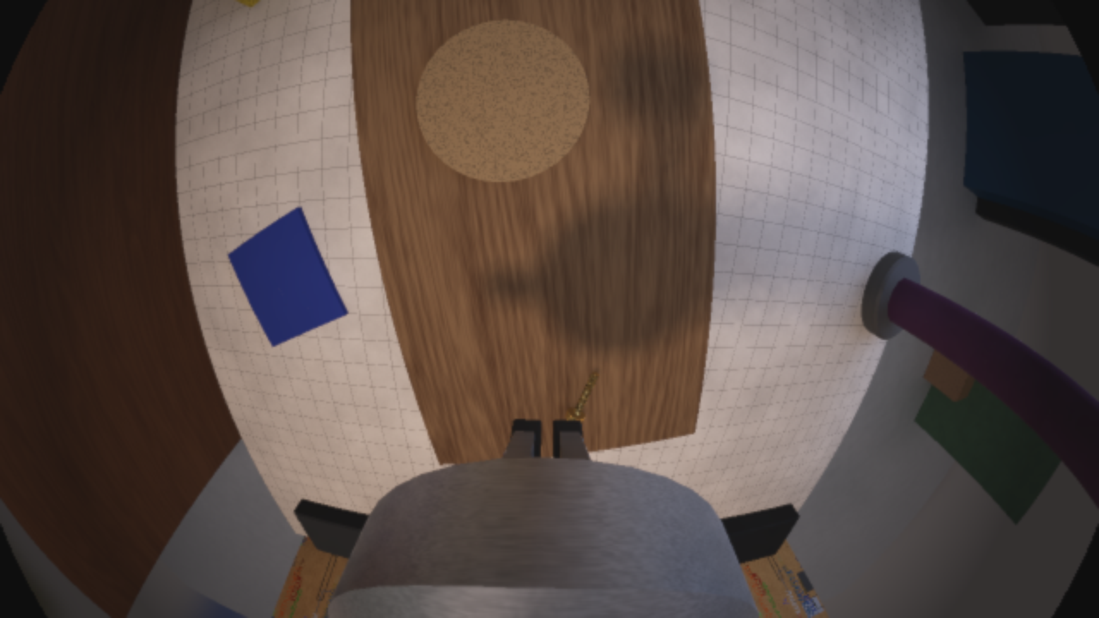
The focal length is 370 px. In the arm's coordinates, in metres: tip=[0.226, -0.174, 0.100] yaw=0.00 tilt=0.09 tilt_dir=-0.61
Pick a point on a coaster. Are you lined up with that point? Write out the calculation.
Coaster: pixel (502, 100)
Spot straight below the gripper: (535, 299)
Offset right in the picture: about -0.019 m
Offset up in the picture: about 0.127 m
Picture right, in the arm's axes = (cos(yaw), sin(yaw)) = (cos(0.00), sin(0.00)) = (1.000, 0.000)
Picture up, in the arm's axes = (-sin(yaw), cos(yaw)) = (0.000, 1.000)
Move = offset right * picture right + offset up * picture up = -0.019 * (1.000, 0.000) + 0.127 * (0.000, 1.000) = (-0.019, 0.127) m
Target = tip + move = (0.226, -0.174) + (-0.019, 0.127) = (0.207, -0.047) m
Length of the move = sqrt((-0.019)^2 + 0.127^2) = 0.128 m
Lined up (within 0.02 m)? 0.128 >= 0.02, so no
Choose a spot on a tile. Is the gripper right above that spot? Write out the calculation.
Tile: pixel (287, 278)
Spot straight below the gripper: (535, 299)
Offset right in the picture: about -0.181 m
Offset up in the picture: about 0.022 m
Picture right, in the arm's axes = (cos(yaw), sin(yaw)) = (cos(0.00), sin(0.00)) = (1.000, 0.000)
Picture up, in the arm's axes = (-sin(yaw), cos(yaw)) = (0.000, 1.000)
Move = offset right * picture right + offset up * picture up = -0.181 * (1.000, 0.000) + 0.022 * (0.000, 1.000) = (-0.181, 0.022) m
Target = tip + move = (0.226, -0.174) + (-0.181, 0.022) = (0.045, -0.152) m
Length of the move = sqrt((-0.181)^2 + 0.022^2) = 0.182 m
Lined up (within 0.02 m)? 0.182 >= 0.02, so no
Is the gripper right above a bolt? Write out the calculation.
Bolt: pixel (581, 400)
Spot straight below the gripper: (535, 299)
Offset right in the picture: about 0.033 m
Offset up in the picture: about -0.077 m
Picture right, in the arm's axes = (cos(yaw), sin(yaw)) = (cos(0.00), sin(0.00)) = (1.000, 0.000)
Picture up, in the arm's axes = (-sin(yaw), cos(yaw)) = (0.000, 1.000)
Move = offset right * picture right + offset up * picture up = 0.033 * (1.000, 0.000) + (-0.077) * (0.000, 1.000) = (0.033, -0.077) m
Target = tip + move = (0.226, -0.174) + (0.033, -0.077) = (0.259, -0.251) m
Length of the move = sqrt(0.033^2 + (-0.077)^2) = 0.084 m
Lined up (within 0.02 m)? 0.084 >= 0.02, so no
